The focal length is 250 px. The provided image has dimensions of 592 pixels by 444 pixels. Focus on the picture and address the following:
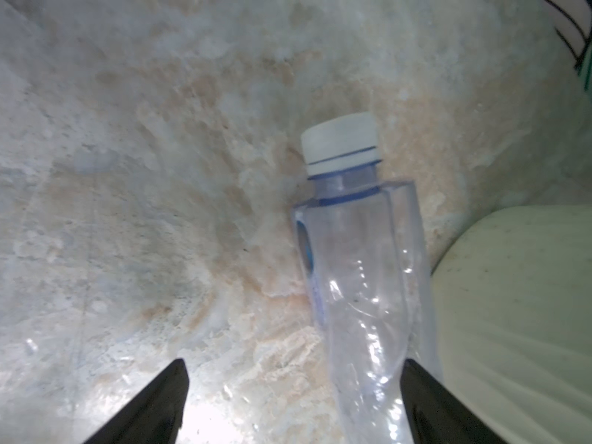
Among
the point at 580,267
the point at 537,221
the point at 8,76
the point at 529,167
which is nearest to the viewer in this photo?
the point at 8,76

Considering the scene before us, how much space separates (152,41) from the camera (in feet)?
0.35

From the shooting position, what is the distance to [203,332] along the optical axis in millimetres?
122

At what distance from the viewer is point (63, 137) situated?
98 mm

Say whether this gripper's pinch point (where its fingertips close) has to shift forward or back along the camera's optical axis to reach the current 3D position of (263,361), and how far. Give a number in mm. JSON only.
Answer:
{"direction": "forward", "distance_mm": 42}

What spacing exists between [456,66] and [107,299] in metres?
0.24

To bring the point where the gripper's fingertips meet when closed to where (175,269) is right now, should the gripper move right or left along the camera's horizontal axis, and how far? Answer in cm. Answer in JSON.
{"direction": "left", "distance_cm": 5.5}

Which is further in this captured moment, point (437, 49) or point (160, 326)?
point (437, 49)

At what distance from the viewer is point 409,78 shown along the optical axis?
157mm

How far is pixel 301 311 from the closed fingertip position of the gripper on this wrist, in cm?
4.8

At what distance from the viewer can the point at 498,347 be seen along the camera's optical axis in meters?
0.12

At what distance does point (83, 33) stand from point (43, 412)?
0.475ft

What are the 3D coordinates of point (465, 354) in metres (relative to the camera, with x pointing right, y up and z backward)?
(0.093, -0.068, -0.136)

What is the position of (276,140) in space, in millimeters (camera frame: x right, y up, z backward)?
(-10, 39, -129)

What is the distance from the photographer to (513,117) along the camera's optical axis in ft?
0.64

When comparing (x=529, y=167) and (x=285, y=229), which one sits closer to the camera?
(x=285, y=229)

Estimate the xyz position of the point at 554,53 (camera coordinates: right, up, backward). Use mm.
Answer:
(211, 128, -208)

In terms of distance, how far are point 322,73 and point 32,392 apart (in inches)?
7.44

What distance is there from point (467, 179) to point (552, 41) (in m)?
0.14

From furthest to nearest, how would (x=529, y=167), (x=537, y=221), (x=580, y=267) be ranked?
(x=529, y=167)
(x=537, y=221)
(x=580, y=267)

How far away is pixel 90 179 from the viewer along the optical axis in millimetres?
102

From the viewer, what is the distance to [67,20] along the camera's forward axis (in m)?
0.10

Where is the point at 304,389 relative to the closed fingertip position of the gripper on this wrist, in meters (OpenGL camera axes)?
(0.006, -0.039, -0.052)

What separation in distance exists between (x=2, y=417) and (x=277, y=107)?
0.556 ft

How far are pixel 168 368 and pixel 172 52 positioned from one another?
119 mm

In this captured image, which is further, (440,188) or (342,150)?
(440,188)

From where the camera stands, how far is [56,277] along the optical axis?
0.328ft
